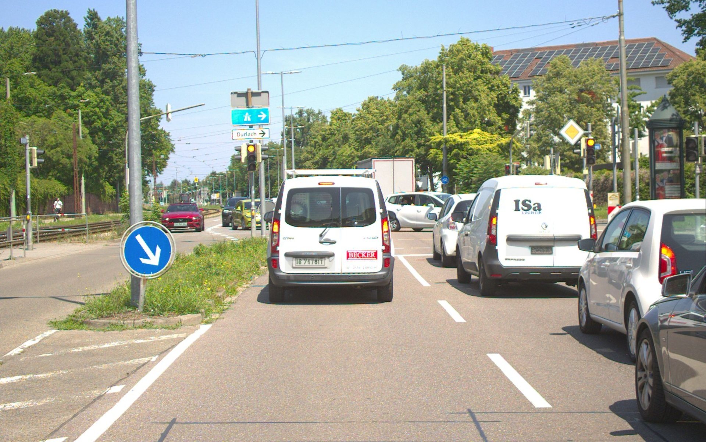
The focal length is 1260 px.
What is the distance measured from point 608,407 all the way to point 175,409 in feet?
10.1

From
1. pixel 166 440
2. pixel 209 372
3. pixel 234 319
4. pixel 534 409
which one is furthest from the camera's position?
pixel 234 319

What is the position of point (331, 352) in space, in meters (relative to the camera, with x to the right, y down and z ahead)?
(-0.19, 1.30, 12.16)

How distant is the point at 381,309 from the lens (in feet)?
54.4

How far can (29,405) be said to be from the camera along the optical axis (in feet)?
30.4

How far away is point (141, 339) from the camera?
13.3 m

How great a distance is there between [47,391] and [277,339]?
371 centimetres

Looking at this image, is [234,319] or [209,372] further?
[234,319]

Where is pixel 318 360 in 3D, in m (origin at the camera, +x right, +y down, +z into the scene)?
(-0.29, 1.31, 11.58)

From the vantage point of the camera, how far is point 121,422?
8523mm

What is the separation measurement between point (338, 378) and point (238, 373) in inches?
35.3

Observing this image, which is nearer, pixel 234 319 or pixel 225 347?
pixel 225 347

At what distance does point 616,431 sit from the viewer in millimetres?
8128

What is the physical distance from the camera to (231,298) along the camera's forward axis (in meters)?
17.2

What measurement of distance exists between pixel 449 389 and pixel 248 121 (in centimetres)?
2974

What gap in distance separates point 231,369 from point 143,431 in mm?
2824

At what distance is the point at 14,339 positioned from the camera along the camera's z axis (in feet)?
44.6

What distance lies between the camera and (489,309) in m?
16.5

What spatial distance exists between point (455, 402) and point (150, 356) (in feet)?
12.4

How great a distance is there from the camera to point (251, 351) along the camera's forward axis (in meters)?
12.3

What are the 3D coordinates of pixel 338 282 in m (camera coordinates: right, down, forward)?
(-0.17, 0.89, 17.09)

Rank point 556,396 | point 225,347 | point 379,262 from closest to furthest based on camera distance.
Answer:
point 556,396 → point 225,347 → point 379,262

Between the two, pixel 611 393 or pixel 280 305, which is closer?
pixel 611 393
